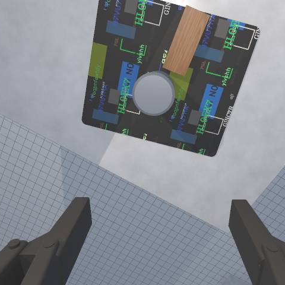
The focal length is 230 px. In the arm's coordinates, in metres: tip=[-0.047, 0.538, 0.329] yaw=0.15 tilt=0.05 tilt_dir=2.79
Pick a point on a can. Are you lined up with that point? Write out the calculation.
Can: pixel (153, 93)
Going straight down, the gripper lands at: (168, 109)
Gap right in the picture ≈ -0.022 m
Gap up in the picture ≈ 0.045 m
Picture right, in the arm's axes = (cos(yaw), sin(yaw)) = (cos(0.15), sin(0.15)) = (0.989, 0.149)
Picture up, in the arm's axes = (-sin(yaw), cos(yaw)) = (-0.149, 0.989)
Move = gap right · picture right + gap up · picture up = -0.022 · (0.989, 0.149) + 0.045 · (-0.149, 0.989) = (-0.028, 0.041) m
Target = tip + move = (-0.047, 0.538) + (-0.028, 0.041) = (-0.075, 0.579) m
Length of the move = √((-0.028)² + 0.041²) = 0.050 m
Lined up (within 0.02 m)? 0.050 ≥ 0.02, so no
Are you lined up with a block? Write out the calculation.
Block: pixel (186, 40)
Going straight down, the gripper lands at: (168, 109)
Gap right in the picture ≈ 0.029 m
Gap up in the picture ≈ 0.129 m
Picture right, in the arm's axes = (cos(yaw), sin(yaw)) = (cos(0.15), sin(0.15)) = (0.989, 0.149)
Picture up, in the arm's axes = (-sin(yaw), cos(yaw)) = (-0.149, 0.989)
Move = gap right · picture right + gap up · picture up = 0.029 · (0.989, 0.149) + 0.129 · (-0.149, 0.989) = (0.009, 0.132) m
Target = tip + move = (-0.047, 0.538) + (0.009, 0.132) = (-0.038, 0.670) m
Length of the move = √(0.009² + 0.132²) = 0.132 m
Lined up (within 0.02 m)? 0.132 ≥ 0.02, so no
